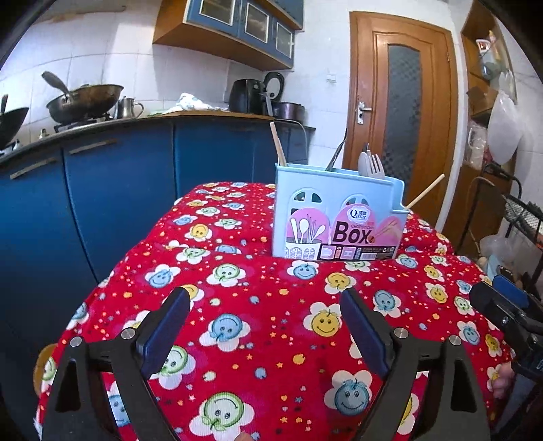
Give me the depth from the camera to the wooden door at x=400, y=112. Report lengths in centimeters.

About 110.0 cm from the camera.

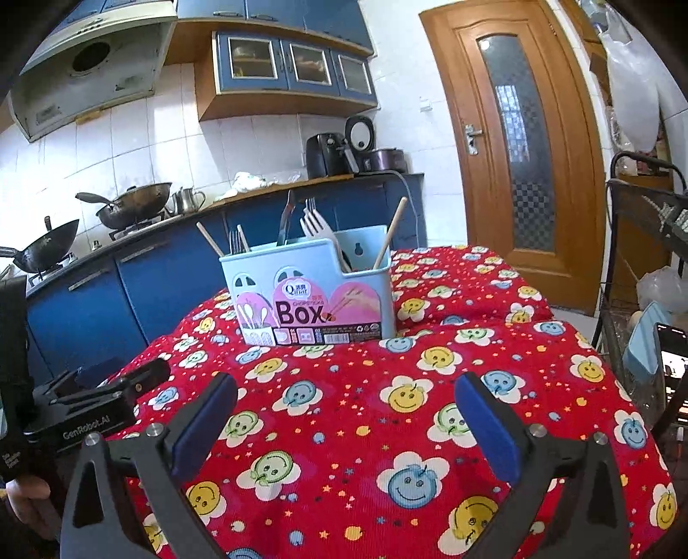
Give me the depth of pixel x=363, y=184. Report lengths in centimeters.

About 116.7 cm from the camera.

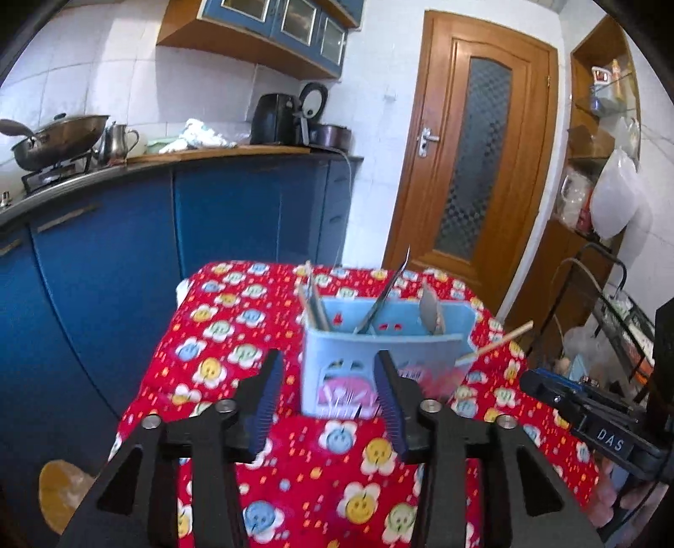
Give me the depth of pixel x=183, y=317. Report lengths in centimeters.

About 33.4 cm from the camera.

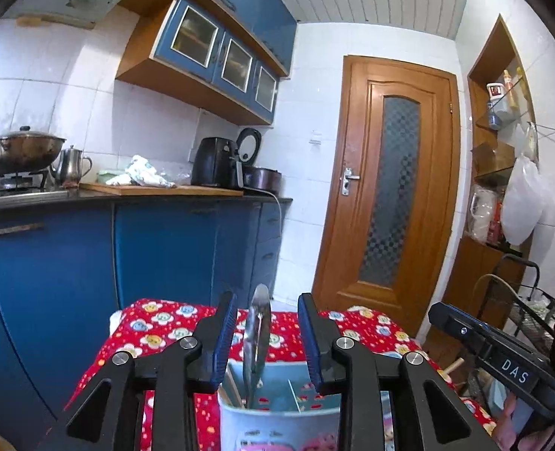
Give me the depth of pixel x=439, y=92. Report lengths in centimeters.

About 113.0 cm from the camera.

